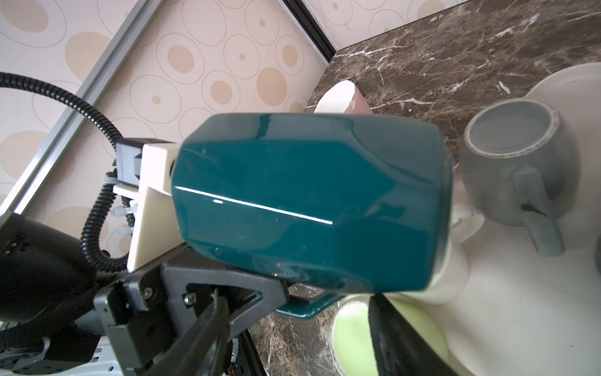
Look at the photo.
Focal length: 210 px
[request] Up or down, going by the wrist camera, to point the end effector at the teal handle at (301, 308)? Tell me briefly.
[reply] In the picture, down.
